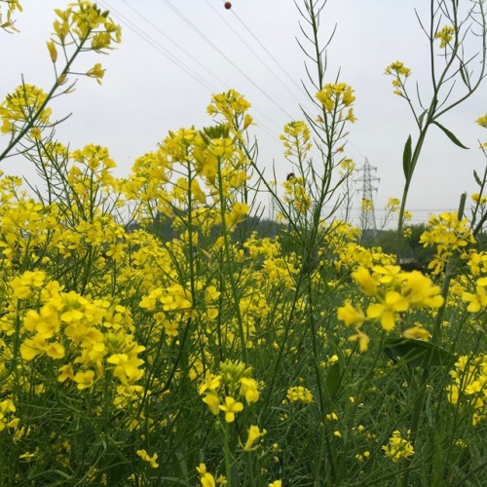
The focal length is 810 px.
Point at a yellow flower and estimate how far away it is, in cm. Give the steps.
Position in the image: (388, 309)
Endpoints: (372, 318), (403, 296)
Size in the image = sqrt((403 - 372)**2 + (318 - 296)**2) = 38 px
Physical size ~ 2.2 cm
Depth = focal length * physical size / size in the image = 810 * 2.2 / 38 = 46.9 cm
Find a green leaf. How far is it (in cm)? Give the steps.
Position in the image: (417, 353)
Endpoints: (384, 346), (454, 359)
Size in the image = sqrt((454 - 384)**2 + (359 - 346)**2) = 71 px
Physical size ~ 5.9 cm
Depth = focal length * physical size / size in the image = 810 * 5.9 / 71 = 67.3 cm
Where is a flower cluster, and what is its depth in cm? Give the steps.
Position in the image: (388, 298)
Endpoints: (339, 318), (430, 280)
Size in the image = sqrt((430 - 339)**2 + (318 - 280)**2) = 99 px
Physical size ~ 5.7 cm
Depth = focal length * physical size / size in the image = 810 * 5.7 / 99 = 46.6 cm
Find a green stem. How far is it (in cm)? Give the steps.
Position in the image: (447, 280)
Endpoints: (435, 343), (465, 193)
Size in the image = sqrt((465 - 435)**2 + (343 - 193)**2) = 153 px
Physical size ~ 12.6 cm
Depth = focal length * physical size / size in the image = 810 * 12.6 / 153 = 66.7 cm
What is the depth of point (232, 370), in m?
0.51
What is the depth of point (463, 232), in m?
0.66
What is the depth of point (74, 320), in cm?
51.8
